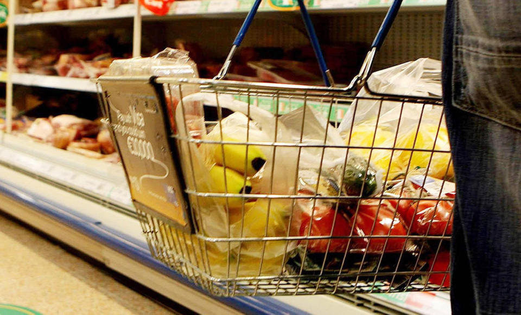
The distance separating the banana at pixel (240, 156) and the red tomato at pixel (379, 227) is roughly 19.4 cm.
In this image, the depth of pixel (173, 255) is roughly 104.3 cm.
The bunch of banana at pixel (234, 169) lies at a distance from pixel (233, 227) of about 7.1 cm.
